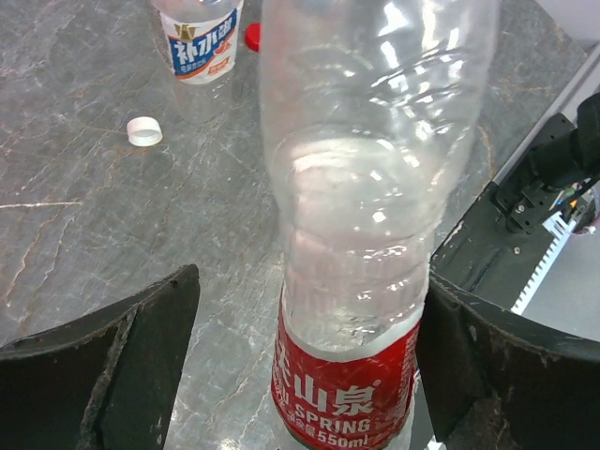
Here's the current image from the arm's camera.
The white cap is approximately 3.0 cm in width.
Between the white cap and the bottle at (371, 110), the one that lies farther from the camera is the white cap.
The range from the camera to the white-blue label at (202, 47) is 27.2 cm.
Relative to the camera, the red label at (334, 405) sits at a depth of 9.4 cm.
